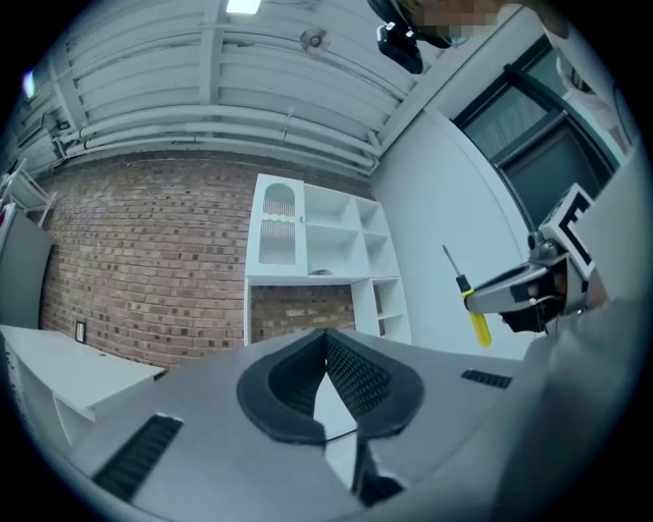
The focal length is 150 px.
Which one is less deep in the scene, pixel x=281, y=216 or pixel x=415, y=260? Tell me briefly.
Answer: Between pixel x=281, y=216 and pixel x=415, y=260, the one more in the foreground is pixel x=281, y=216.
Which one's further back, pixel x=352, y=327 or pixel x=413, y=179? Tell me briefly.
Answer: For pixel x=352, y=327 versus pixel x=413, y=179, the deeper object is pixel x=413, y=179.
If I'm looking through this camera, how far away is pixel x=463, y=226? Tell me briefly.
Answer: Looking through the camera, pixel x=463, y=226 is about 90.0cm away.
